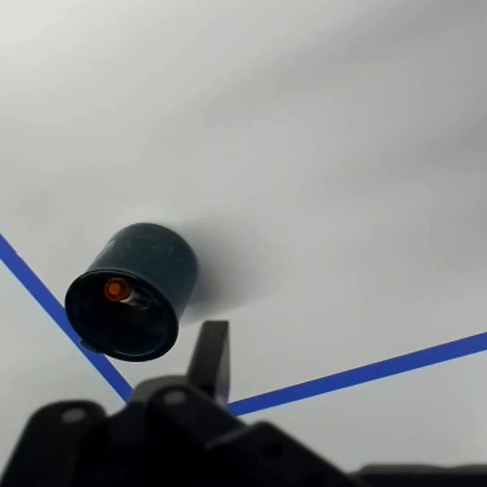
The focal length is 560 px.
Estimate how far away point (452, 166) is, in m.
0.479
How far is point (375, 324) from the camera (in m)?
0.586
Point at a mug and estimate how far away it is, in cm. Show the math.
Pixel: (154, 257)
Edges: (108, 355), (153, 224)
Span in pixels = √((153 − 108)² + (355 − 224)²) = 139 px
Actual span ≈ 13.2 cm
Distance = focal length × actual span ÷ span in pixels = 560 × 13.2 ÷ 139 = 53.2 cm
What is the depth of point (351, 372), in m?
0.628
